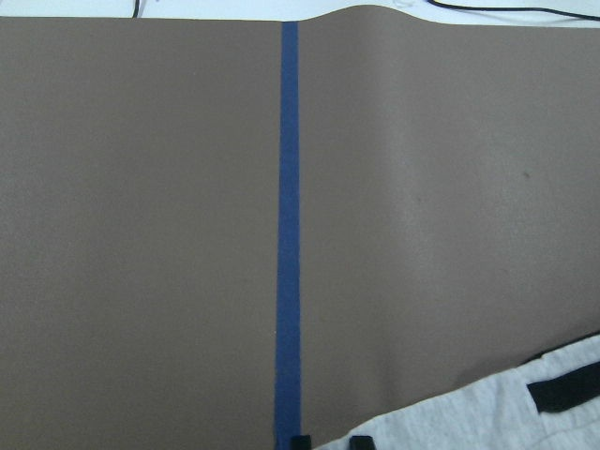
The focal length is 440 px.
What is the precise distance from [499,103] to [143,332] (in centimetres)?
22.2

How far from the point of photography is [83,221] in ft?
0.677

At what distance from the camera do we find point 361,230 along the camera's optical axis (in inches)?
8.15

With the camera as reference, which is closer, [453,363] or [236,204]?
[453,363]

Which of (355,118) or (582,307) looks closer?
(582,307)

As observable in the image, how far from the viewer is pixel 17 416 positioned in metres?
0.165

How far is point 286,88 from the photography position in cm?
25.1

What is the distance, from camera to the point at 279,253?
20.0cm

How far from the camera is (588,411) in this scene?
166 millimetres

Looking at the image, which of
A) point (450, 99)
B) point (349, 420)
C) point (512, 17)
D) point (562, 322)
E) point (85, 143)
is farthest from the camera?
point (512, 17)

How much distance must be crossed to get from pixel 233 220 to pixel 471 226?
0.114 metres

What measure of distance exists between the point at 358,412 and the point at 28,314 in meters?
0.143

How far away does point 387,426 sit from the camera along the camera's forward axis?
0.162 meters

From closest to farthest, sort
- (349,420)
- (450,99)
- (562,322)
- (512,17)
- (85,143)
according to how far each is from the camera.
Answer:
(349,420), (562,322), (85,143), (450,99), (512,17)

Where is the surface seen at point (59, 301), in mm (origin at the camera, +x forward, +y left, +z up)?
(187, 104, -32)

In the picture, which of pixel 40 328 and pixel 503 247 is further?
pixel 503 247

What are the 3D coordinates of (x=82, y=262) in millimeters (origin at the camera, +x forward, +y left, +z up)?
(196, 98, -16)

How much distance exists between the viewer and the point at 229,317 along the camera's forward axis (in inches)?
7.30

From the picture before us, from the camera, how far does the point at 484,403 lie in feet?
0.547

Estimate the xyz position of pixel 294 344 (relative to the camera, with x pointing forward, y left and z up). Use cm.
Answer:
(18.0, 0.2, -4.8)

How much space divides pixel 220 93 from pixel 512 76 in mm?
172

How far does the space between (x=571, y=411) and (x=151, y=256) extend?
0.603ft

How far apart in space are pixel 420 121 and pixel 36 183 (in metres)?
0.202
